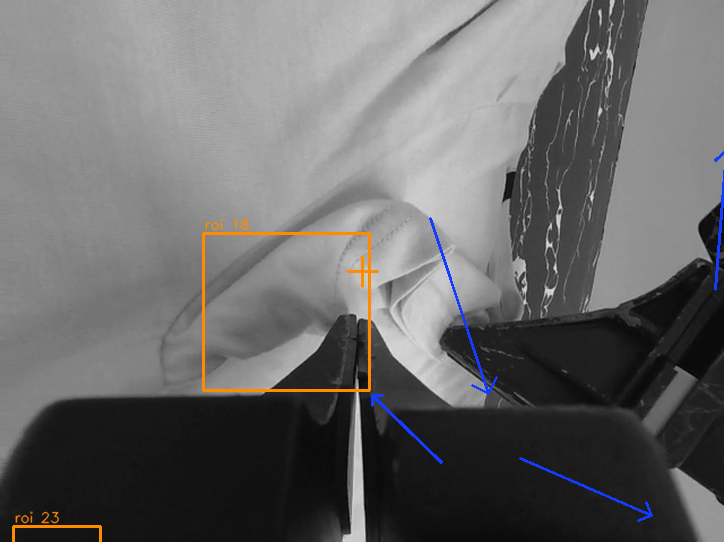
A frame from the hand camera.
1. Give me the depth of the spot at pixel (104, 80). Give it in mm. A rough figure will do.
Roughly 94 millimeters.
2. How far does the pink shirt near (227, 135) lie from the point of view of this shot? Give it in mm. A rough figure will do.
About 116 millimeters.
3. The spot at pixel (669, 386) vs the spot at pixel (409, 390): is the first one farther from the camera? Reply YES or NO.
YES
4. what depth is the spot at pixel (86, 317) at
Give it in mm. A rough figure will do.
It's about 103 millimeters away.
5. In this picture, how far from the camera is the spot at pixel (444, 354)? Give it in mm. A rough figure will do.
The depth is 233 millimeters.
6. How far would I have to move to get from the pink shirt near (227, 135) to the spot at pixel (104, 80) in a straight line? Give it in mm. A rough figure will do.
The distance is about 30 millimeters.
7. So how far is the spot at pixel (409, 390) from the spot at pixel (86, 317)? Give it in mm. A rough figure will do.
77 millimeters
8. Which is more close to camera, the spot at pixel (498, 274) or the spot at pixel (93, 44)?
Going with the spot at pixel (93, 44).
